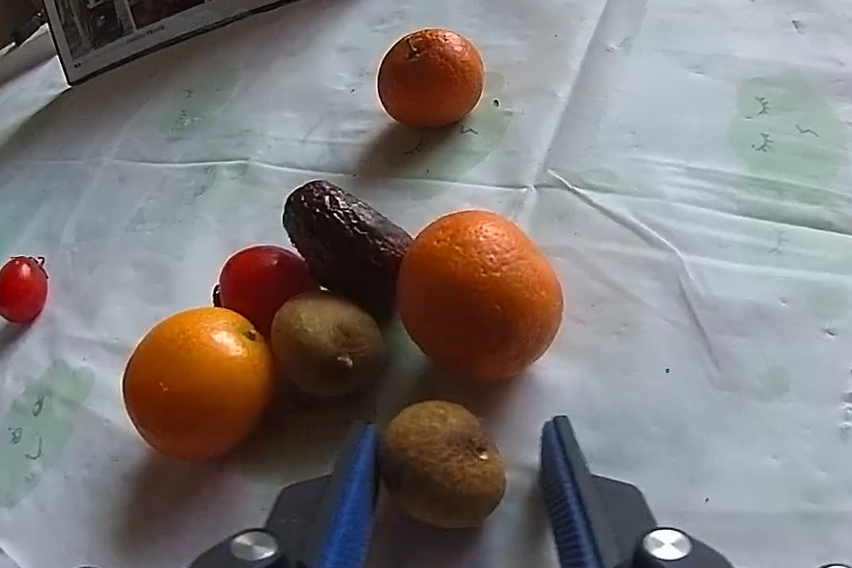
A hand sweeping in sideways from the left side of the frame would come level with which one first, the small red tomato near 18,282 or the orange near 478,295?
the small red tomato
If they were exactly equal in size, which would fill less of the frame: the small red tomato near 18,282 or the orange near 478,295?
the small red tomato
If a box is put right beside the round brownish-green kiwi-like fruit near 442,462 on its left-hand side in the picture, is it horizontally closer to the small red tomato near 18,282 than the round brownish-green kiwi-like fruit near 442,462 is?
yes
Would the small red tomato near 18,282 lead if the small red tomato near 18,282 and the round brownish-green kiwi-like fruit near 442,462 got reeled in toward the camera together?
no
